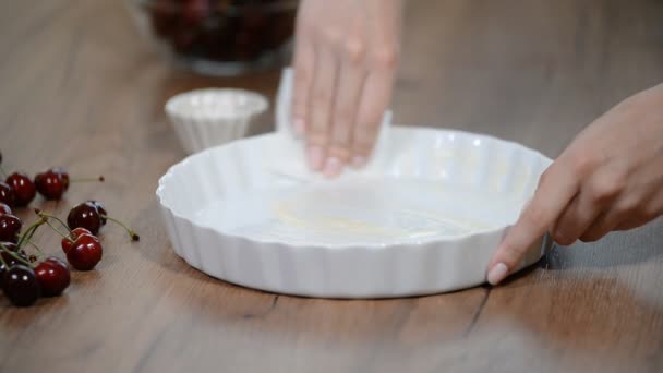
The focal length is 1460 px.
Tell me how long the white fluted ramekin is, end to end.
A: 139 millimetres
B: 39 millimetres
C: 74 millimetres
C: 74 millimetres
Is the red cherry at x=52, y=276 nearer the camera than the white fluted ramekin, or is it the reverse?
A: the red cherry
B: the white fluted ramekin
A: the red cherry
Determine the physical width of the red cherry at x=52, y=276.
23 millimetres
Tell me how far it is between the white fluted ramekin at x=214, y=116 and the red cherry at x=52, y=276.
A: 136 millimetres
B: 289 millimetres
B: 289 millimetres
